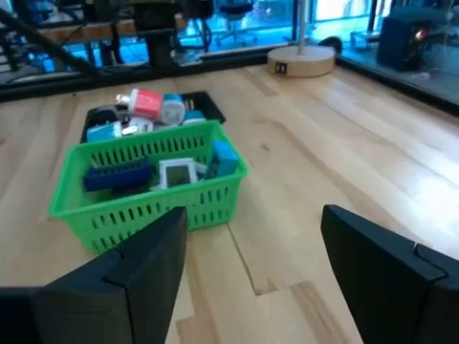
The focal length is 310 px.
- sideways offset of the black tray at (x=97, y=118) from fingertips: Left by 17 centimeters.
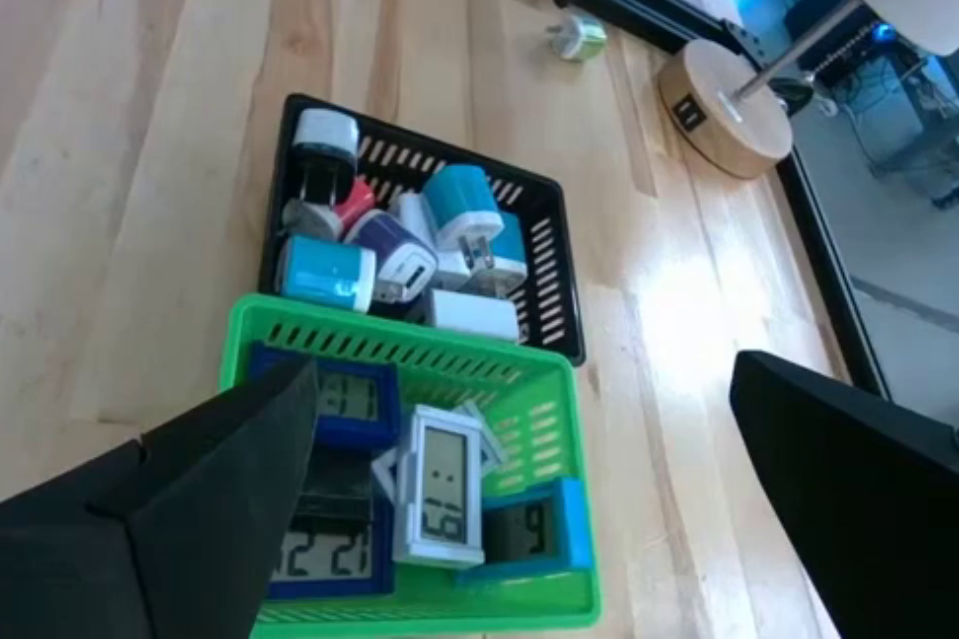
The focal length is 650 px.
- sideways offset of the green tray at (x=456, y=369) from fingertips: Left by 2 centimeters.
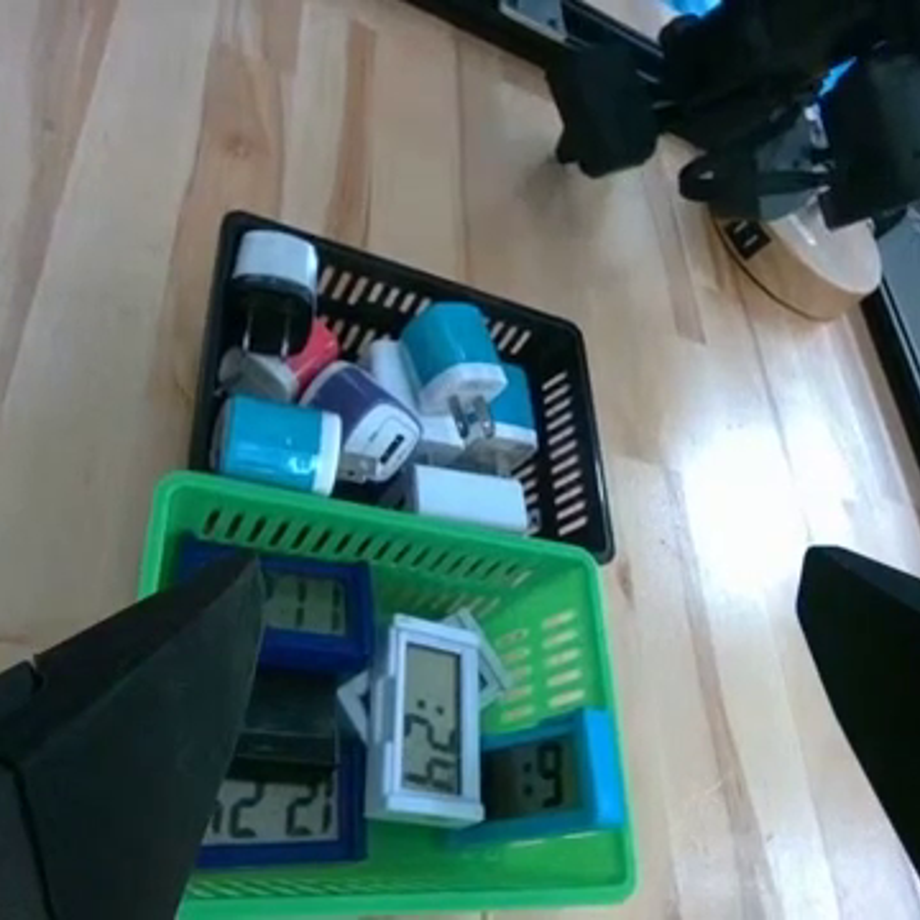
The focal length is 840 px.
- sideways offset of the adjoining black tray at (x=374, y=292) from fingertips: Left by 5 centimeters.
